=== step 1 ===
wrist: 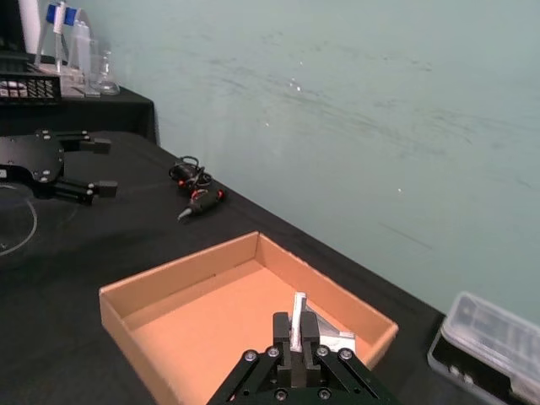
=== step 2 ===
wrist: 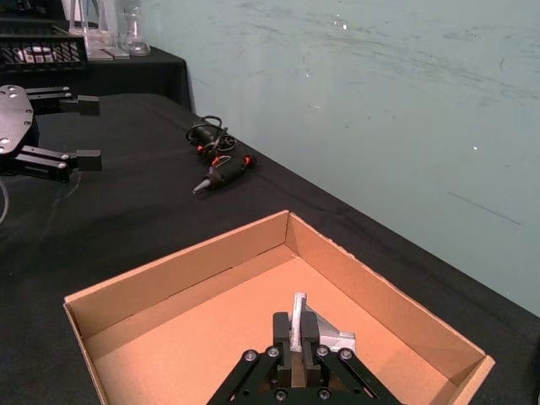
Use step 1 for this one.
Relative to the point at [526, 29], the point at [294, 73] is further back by 315 millimeters.
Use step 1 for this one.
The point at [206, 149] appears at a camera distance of 1150 millimeters.
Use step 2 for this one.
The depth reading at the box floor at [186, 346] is 241 millimeters.
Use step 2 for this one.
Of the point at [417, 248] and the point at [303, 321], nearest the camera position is the point at [303, 321].
